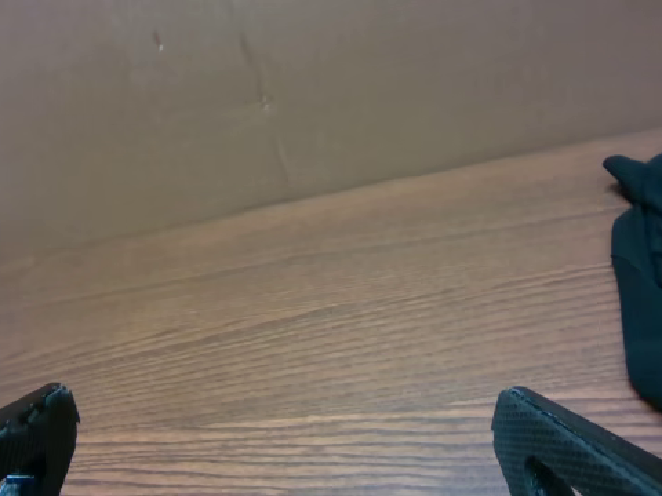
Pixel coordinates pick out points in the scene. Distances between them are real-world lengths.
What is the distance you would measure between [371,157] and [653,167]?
0.993ft

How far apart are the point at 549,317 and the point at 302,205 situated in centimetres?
35.9

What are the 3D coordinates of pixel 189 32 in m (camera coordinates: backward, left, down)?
(-0.529, 0.173, -0.264)

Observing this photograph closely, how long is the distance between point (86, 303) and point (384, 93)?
1.493 feet

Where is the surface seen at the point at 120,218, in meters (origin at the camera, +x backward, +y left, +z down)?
(-0.660, 0.325, -0.046)

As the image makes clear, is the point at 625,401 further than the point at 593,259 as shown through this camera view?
No

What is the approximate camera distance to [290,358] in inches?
14.52

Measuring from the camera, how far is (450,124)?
0.597 metres

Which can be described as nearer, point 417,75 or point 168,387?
point 168,387

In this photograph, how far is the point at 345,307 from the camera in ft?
1.350

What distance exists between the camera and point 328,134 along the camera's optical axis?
602 millimetres

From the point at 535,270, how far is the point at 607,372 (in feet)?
0.381

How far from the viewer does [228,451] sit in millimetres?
303

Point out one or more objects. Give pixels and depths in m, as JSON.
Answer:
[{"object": "brown cardboard wall", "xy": [259, 95], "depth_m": 0.572}]

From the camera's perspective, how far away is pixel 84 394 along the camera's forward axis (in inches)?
14.95

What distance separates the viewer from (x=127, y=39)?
52.8 centimetres

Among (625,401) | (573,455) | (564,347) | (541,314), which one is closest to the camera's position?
(573,455)

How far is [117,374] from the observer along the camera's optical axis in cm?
39.5
